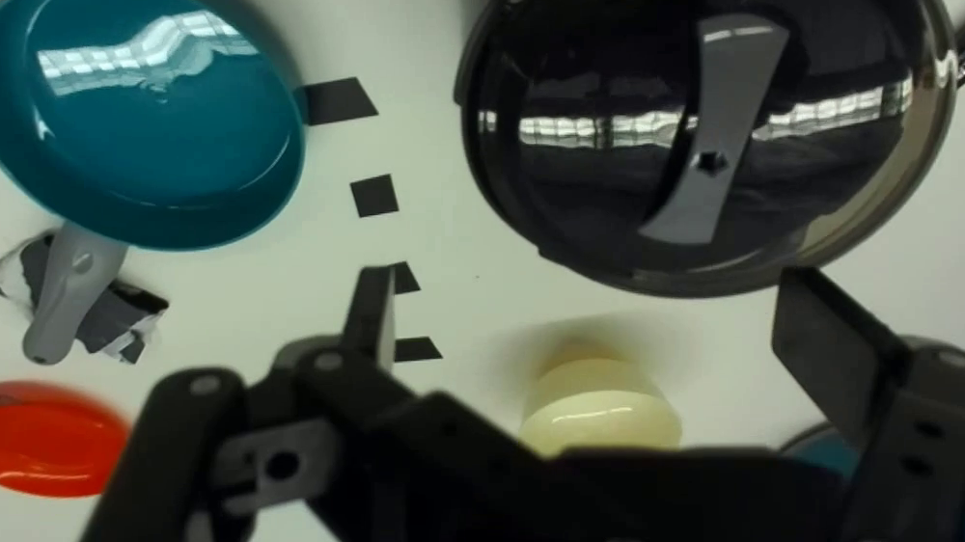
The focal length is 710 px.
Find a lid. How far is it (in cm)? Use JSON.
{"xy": [652, 82], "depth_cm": 16.3}
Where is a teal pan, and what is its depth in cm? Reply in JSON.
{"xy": [138, 115], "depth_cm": 26.9}
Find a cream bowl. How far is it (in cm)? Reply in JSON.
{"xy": [597, 410], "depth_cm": 34.9}
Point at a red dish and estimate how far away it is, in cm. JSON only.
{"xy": [41, 453], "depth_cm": 40.7}
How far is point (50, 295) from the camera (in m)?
0.299
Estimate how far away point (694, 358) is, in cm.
37.3
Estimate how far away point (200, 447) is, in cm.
9.4
